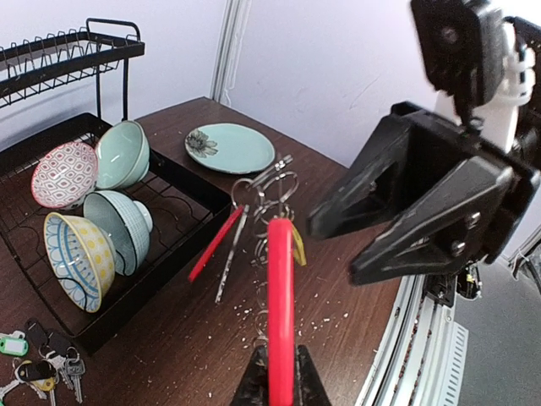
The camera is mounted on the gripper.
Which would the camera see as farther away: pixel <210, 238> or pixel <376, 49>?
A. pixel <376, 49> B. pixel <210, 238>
A.

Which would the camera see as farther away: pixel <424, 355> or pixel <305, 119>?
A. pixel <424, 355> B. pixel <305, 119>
B.

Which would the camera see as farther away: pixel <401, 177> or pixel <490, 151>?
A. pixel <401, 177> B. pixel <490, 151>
A.

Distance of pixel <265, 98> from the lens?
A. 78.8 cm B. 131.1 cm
A.

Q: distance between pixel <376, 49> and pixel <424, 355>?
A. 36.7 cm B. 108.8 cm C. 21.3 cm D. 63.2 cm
D.

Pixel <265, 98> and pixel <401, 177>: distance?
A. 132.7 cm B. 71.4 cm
B.

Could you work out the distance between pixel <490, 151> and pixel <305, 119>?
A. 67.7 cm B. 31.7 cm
A.

